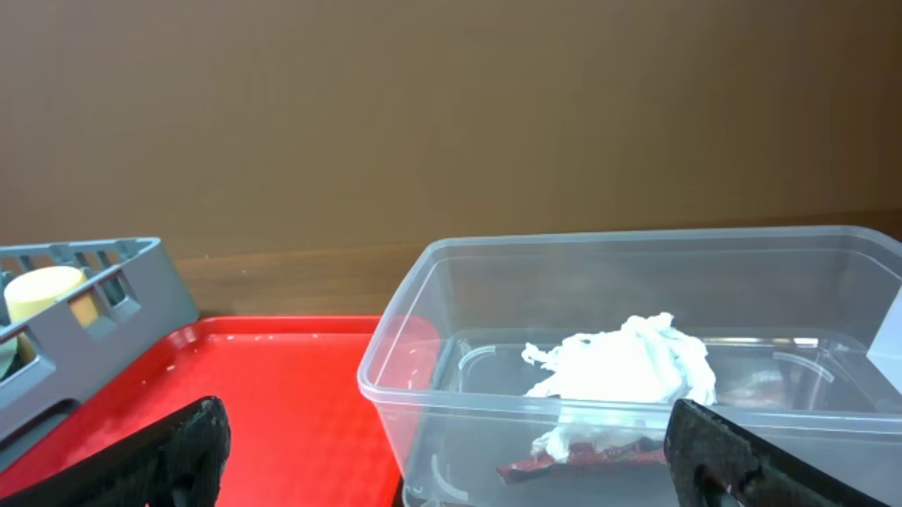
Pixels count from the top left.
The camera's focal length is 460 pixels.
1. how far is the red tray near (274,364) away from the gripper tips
377 millimeters
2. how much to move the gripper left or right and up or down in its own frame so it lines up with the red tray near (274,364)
left by 164 millimeters / down by 202 millimeters
